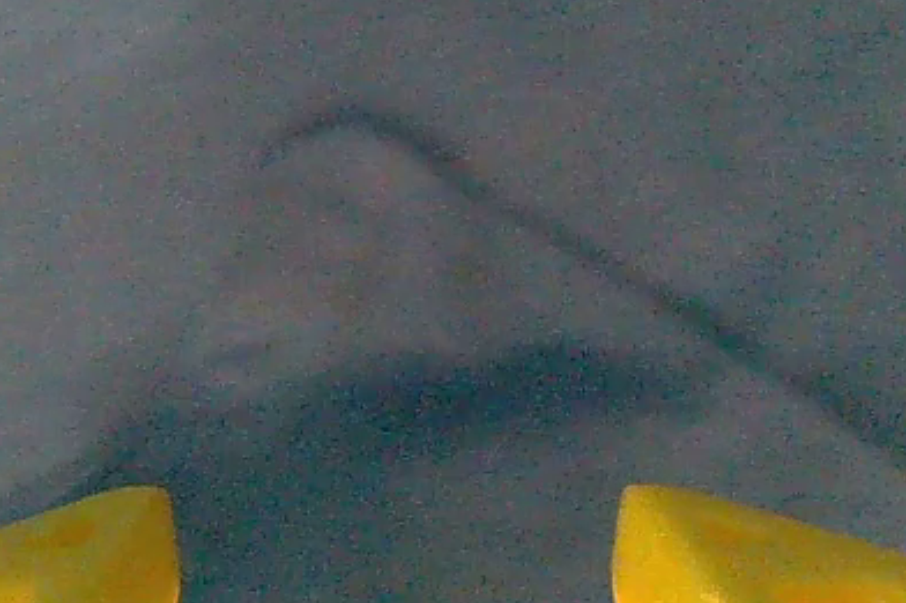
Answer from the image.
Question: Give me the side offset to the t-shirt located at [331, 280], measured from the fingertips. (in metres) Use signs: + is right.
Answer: -0.011

